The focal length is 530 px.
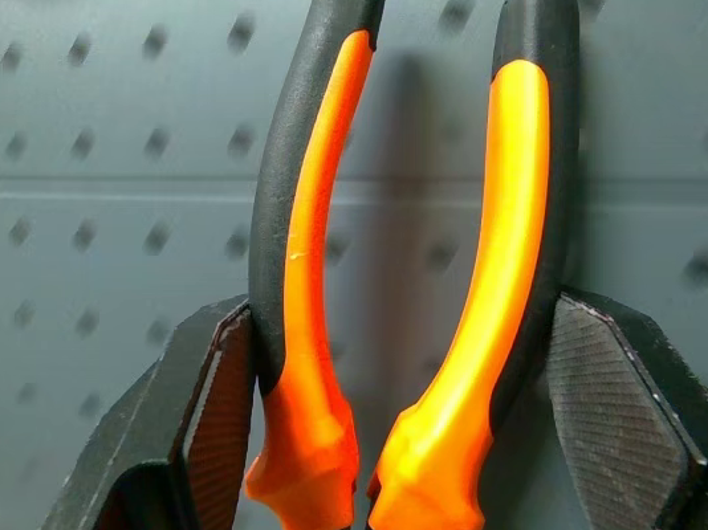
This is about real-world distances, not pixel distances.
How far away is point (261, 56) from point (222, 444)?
0.096m

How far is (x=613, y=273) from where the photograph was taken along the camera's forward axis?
0.109m

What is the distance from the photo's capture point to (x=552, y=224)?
0.085 meters

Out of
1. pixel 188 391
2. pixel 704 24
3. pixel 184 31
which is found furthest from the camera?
pixel 184 31

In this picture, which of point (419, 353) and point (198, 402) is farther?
point (419, 353)

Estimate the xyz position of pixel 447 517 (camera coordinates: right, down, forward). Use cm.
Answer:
(1.5, 4.0, 8.2)

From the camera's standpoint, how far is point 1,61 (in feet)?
0.516

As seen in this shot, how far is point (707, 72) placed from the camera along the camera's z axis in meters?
0.103

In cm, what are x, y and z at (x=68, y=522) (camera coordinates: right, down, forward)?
(-3.0, 2.7, 5.3)

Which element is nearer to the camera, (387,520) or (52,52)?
(387,520)

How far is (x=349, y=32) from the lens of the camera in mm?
85

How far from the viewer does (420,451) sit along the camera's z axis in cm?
8.1

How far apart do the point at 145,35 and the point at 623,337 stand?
136 millimetres

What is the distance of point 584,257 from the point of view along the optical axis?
4.36 inches

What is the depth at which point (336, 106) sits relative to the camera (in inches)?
3.35

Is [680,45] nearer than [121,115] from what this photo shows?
Yes

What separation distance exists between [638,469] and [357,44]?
74 mm

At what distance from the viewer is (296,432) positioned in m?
0.082

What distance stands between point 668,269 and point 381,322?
0.062 metres

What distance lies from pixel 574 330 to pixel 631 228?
0.127ft

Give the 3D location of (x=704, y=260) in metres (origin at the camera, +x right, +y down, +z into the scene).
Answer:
(0.070, -0.001, 0.105)

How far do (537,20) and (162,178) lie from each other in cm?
10.0

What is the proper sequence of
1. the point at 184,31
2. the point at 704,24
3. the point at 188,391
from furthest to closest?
the point at 184,31 → the point at 704,24 → the point at 188,391
